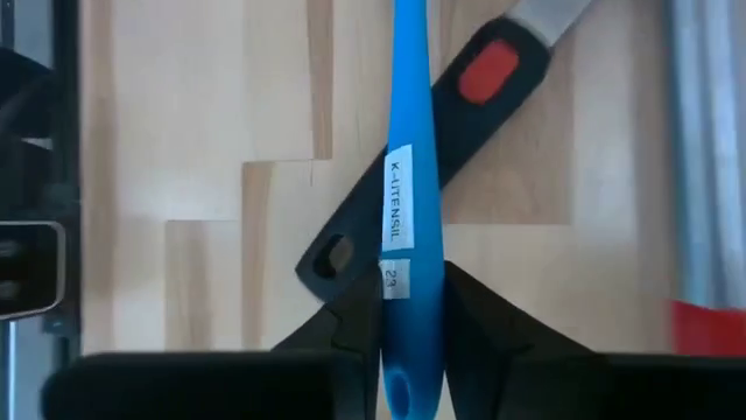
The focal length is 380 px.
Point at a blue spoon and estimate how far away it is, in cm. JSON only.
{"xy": [408, 175], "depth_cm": 9.5}
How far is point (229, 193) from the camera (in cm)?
17.0
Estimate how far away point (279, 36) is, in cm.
16.2
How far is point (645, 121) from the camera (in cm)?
12.4
